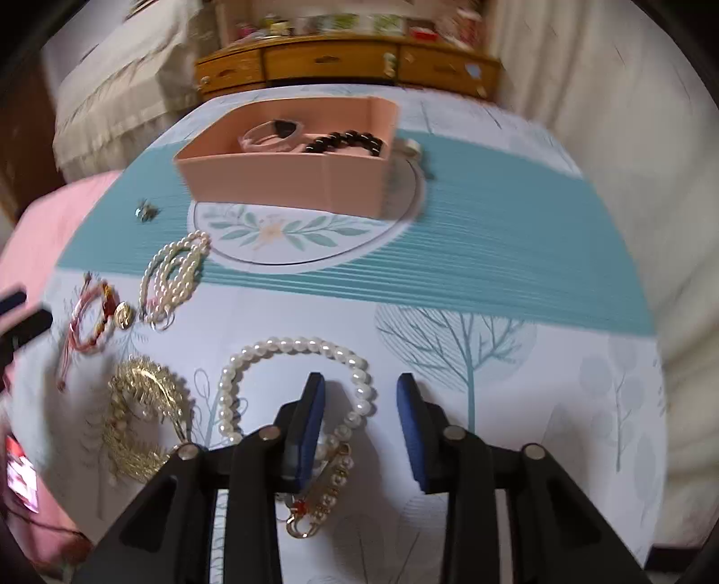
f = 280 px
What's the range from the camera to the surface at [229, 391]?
0.126 m.

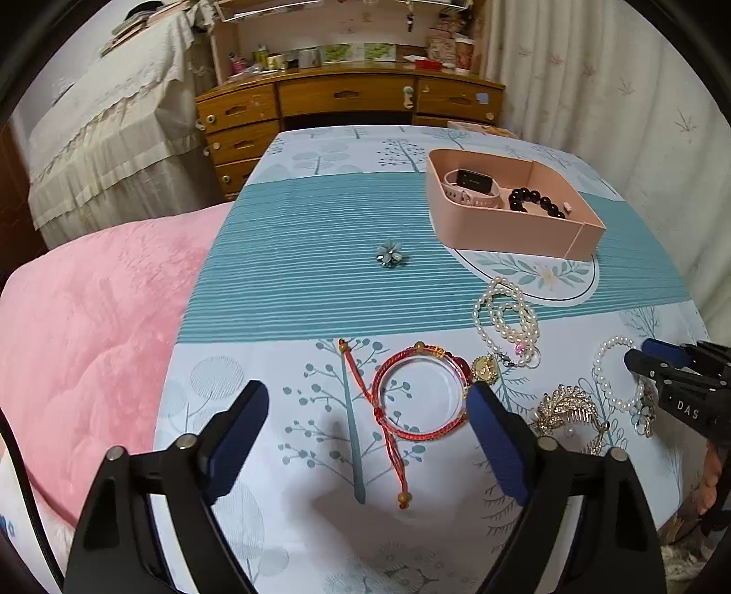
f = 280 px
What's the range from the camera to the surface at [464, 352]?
0.180 m.

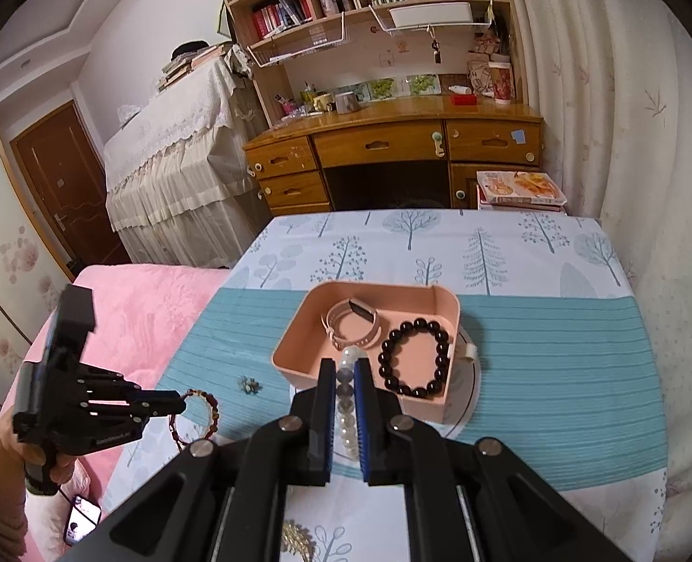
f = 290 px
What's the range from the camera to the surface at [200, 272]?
0.804 m.

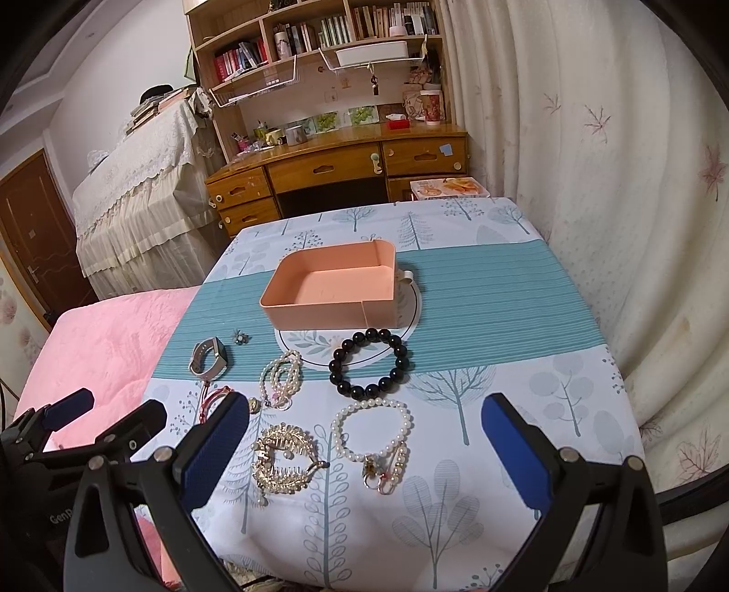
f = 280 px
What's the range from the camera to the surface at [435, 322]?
0.335 m.

